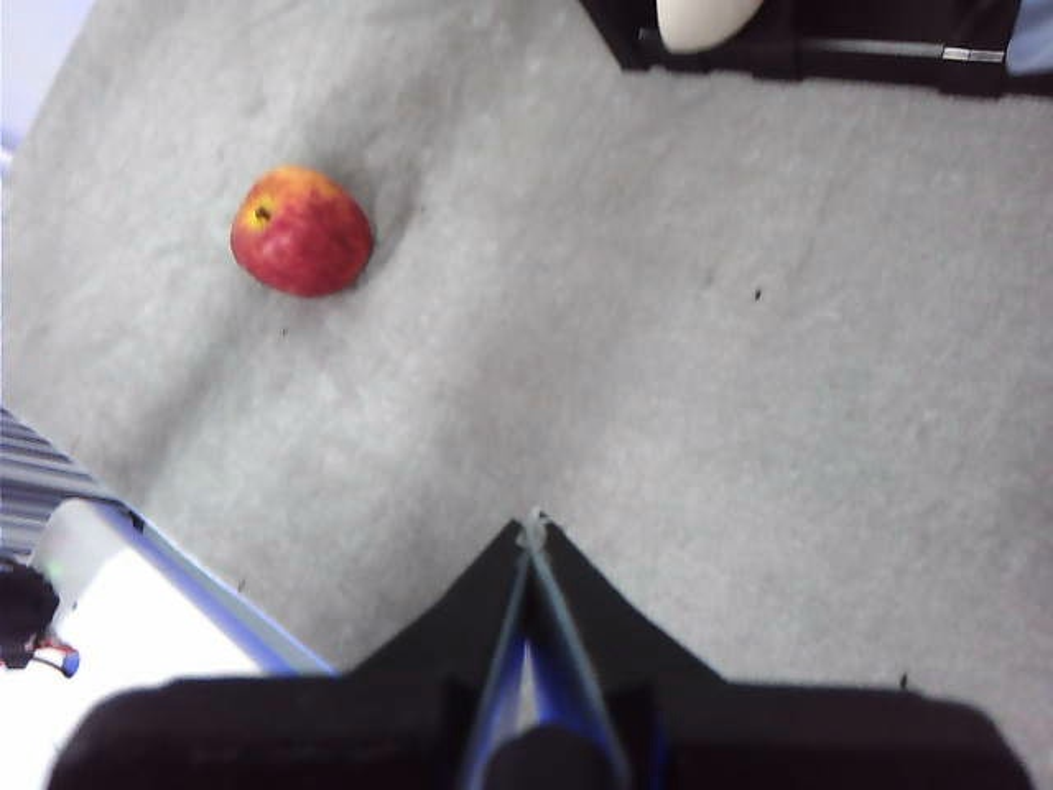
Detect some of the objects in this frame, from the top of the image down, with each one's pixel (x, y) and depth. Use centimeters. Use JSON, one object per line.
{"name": "black tray", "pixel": [956, 46], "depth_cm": 29.9}
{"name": "red apple", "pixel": [295, 231], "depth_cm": 41.0}

